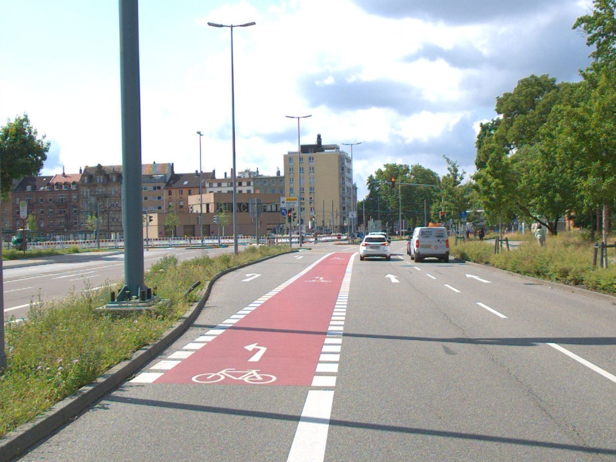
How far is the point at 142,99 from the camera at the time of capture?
12.5m

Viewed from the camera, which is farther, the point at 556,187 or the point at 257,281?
the point at 556,187

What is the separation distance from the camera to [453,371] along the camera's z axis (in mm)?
7810

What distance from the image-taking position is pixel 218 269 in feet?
87.1

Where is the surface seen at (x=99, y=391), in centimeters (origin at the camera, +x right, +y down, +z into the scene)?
(-192, 141, 653)

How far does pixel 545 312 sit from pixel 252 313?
5.66 meters

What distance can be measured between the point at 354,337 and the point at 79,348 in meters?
4.28

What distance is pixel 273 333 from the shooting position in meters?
10.7

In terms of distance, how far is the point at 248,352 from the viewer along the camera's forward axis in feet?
29.8

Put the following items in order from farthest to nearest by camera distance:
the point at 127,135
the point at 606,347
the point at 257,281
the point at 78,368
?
the point at 257,281 > the point at 127,135 > the point at 606,347 > the point at 78,368

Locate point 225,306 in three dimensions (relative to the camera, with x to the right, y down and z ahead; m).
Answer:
(-1.71, 1.51, 14.76)

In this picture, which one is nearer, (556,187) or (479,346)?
(479,346)

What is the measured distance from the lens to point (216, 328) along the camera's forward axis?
11.4 m

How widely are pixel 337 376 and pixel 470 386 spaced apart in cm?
139

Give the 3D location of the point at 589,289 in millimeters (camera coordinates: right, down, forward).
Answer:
(7194, 1420, 17875)

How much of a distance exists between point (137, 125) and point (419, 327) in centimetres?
580

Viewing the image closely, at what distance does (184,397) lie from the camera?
663cm

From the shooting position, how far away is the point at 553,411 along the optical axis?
6013 millimetres

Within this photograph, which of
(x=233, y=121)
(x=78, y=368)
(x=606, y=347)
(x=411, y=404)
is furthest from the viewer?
(x=233, y=121)

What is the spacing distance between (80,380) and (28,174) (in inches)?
1928

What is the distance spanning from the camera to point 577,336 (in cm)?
1031

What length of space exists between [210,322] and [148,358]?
12.6ft

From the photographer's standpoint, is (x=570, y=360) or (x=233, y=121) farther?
(x=233, y=121)
